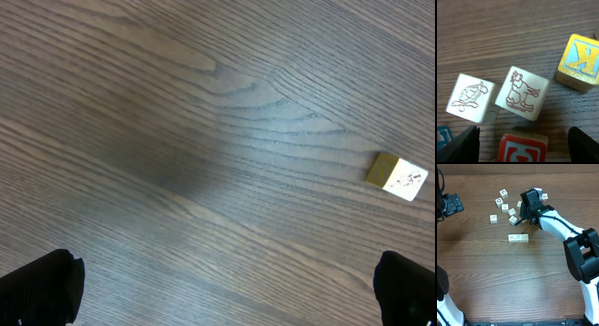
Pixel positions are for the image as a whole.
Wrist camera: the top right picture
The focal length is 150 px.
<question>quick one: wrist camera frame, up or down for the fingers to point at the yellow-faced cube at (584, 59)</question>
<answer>Up</answer>
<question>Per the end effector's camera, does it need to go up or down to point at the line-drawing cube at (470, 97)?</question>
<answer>Up</answer>
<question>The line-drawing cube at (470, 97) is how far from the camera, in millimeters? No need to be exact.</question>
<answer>105 mm</answer>
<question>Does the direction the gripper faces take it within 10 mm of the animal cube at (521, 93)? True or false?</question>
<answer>False</answer>
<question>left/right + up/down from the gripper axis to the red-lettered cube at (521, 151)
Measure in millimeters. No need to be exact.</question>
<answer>Left 4 mm and down 7 mm</answer>
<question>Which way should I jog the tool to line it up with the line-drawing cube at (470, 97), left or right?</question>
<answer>Left</answer>
